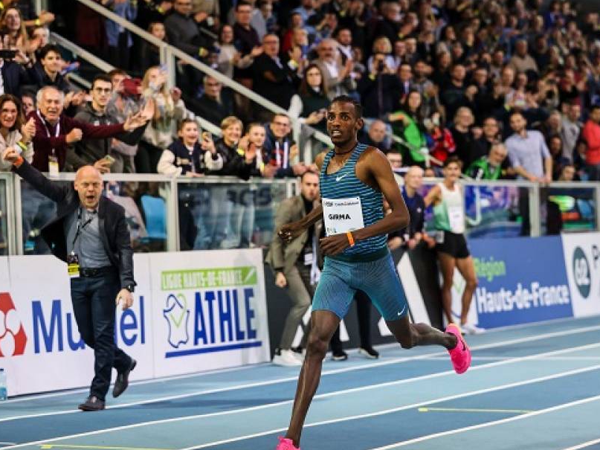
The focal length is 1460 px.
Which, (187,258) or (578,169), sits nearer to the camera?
(187,258)

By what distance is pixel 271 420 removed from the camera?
11.4 m

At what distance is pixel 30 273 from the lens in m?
14.1

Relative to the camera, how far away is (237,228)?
1650 cm

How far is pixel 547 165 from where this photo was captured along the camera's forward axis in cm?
2343

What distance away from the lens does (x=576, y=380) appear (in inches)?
540

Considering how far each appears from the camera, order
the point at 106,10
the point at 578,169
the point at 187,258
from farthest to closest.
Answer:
1. the point at 578,169
2. the point at 106,10
3. the point at 187,258

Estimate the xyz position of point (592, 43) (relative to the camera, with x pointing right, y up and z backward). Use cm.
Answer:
(725, 449, -3599)

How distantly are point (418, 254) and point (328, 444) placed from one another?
9.76 meters

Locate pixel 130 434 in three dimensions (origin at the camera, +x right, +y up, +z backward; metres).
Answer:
(-1.25, -1.54, -10.77)

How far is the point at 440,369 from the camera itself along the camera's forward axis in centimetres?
1522

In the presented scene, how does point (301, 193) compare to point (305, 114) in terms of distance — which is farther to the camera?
point (305, 114)

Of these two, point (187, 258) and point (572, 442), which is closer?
point (572, 442)

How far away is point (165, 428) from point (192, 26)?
10396mm

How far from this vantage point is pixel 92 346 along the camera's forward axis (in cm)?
1272

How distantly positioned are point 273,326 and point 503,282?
535 cm

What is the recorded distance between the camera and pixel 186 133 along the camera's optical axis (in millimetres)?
16322

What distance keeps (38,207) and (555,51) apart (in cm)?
1976

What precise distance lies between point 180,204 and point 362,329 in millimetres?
2712

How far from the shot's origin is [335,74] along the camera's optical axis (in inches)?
855

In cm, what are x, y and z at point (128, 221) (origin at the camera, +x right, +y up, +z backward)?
(-176, 4, -1503)

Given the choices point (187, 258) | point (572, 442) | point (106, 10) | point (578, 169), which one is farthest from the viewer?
point (578, 169)

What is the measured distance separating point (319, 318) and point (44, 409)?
4.26 meters
